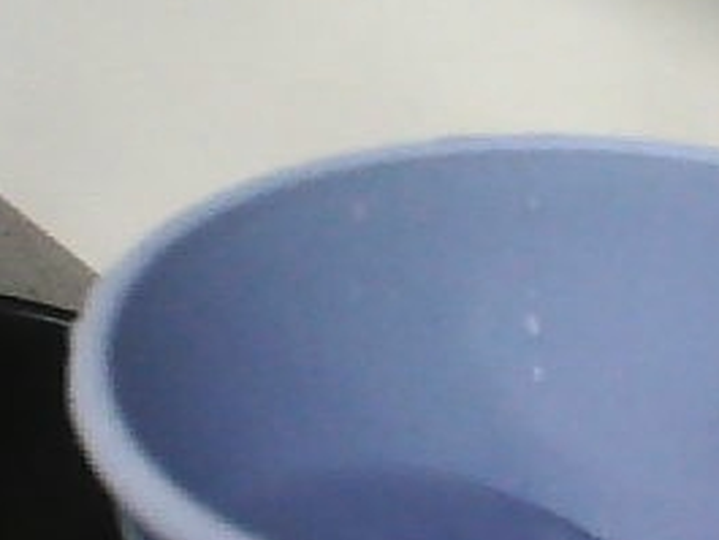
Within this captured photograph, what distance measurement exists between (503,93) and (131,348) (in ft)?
1.253

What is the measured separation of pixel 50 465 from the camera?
35.2 cm

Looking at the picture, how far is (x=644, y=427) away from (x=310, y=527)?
4.3 centimetres

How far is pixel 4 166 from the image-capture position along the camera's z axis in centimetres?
70.5

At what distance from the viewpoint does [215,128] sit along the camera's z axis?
0.597 metres

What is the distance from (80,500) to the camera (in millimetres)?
354

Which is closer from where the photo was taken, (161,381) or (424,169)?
(161,381)

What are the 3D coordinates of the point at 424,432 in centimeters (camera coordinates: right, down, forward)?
(0.8, 2.0, 16.1)

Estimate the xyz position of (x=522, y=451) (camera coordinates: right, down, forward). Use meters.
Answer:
(0.020, 0.023, 0.164)

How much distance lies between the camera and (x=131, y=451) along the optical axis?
10.0 cm

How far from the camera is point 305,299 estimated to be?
149 millimetres

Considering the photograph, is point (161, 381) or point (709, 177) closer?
point (161, 381)

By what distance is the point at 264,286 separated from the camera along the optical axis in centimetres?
14.5

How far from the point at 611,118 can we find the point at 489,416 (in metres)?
0.316

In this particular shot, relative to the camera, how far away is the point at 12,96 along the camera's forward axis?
69.1 centimetres

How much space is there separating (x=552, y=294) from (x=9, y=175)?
57.6 cm

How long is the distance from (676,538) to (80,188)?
0.540m

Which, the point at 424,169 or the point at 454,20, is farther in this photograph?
the point at 454,20

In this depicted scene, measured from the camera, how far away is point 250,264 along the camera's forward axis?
0.144 meters

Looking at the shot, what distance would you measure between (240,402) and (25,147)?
573 millimetres

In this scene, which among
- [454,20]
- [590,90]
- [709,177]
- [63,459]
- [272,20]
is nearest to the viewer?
[709,177]

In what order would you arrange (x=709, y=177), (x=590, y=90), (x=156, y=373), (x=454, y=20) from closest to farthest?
1. (x=156, y=373)
2. (x=709, y=177)
3. (x=590, y=90)
4. (x=454, y=20)

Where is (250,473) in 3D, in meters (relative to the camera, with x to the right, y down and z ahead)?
(-0.011, 0.022, 0.143)
